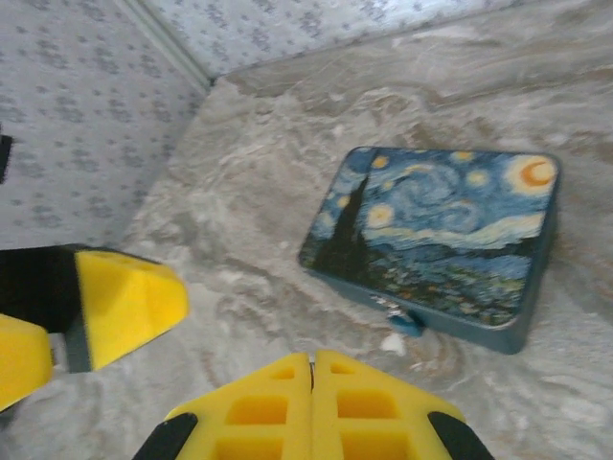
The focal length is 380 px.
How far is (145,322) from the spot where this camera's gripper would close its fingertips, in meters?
0.106

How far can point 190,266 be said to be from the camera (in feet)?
1.691

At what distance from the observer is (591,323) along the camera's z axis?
257mm

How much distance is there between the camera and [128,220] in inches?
28.93

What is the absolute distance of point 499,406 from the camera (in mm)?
260

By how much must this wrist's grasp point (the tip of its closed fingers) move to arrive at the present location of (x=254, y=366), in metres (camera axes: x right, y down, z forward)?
(-0.056, 0.104, 0.289)

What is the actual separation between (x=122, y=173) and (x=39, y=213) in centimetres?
15.6

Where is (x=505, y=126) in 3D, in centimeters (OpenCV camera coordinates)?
(19.6, -10.3, 36.8)

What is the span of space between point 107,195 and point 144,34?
32.3 cm

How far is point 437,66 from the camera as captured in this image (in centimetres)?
45.8

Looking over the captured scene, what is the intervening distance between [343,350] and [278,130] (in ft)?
1.155

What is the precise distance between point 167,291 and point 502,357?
24.2cm

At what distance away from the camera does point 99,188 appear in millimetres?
686

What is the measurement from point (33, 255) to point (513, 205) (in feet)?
0.911

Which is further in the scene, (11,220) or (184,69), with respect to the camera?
(184,69)

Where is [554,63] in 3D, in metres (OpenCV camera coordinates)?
(0.249, -0.169, 0.374)

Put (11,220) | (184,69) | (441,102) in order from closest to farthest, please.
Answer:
1. (441,102)
2. (11,220)
3. (184,69)

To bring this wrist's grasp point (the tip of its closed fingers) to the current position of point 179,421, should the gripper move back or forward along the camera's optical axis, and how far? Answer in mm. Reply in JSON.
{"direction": "back", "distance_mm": 31}

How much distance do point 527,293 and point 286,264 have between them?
10.11 inches

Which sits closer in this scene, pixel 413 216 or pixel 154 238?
pixel 413 216

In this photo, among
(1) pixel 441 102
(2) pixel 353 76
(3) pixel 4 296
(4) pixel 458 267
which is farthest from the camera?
(2) pixel 353 76

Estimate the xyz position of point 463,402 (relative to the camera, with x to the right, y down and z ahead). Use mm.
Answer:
(114, 127, 273)

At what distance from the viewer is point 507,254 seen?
0.770ft

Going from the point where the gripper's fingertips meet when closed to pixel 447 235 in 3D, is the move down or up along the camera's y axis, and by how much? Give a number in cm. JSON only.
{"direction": "up", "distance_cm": 3.2}

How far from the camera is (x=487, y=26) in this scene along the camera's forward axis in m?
0.448

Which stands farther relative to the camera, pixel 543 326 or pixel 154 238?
pixel 154 238

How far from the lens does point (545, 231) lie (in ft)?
0.771
